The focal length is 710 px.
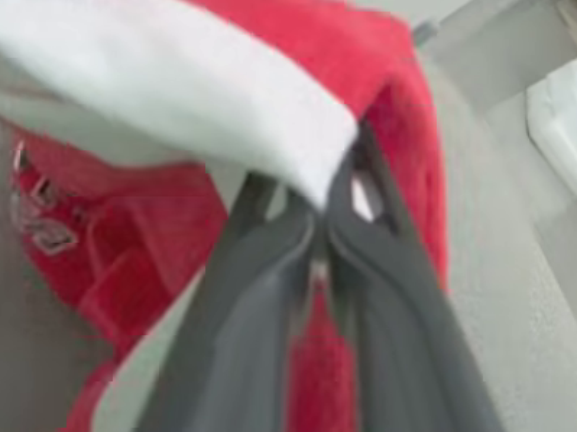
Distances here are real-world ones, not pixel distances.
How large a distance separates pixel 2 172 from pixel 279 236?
0.146m

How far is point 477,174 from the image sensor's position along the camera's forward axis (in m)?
0.551

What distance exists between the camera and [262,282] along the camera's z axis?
0.078 meters

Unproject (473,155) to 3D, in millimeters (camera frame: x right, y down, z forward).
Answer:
(150, -50, 566)

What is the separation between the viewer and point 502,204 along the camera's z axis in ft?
1.851

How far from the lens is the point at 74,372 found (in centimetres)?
20.0

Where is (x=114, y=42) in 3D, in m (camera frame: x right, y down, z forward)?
(-0.023, -0.023, 0.092)

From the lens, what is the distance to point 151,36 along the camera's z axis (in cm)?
9.2

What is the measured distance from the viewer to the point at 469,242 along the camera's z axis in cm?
46.7

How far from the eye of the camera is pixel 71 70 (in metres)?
0.091

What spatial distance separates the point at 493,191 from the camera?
0.560 m

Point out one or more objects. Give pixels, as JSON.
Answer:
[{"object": "garment", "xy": [182, 231]}]
